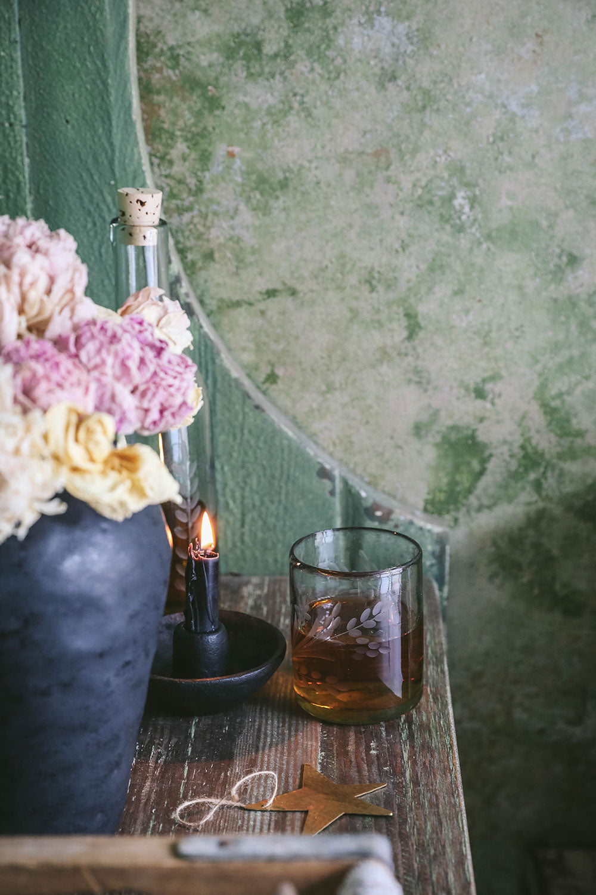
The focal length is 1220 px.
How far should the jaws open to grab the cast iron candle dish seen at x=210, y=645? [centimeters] Roughly 7.0 cm.
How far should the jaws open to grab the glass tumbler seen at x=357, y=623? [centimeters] Roughly 7.1 cm.
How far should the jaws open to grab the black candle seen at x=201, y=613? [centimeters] Roughly 1.8 cm.
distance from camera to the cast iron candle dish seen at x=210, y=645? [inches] Approximately 26.6 in.
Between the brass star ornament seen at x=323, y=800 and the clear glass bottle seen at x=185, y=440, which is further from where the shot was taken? The clear glass bottle is further.
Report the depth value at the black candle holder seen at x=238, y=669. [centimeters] I'd say 70.5 cm.
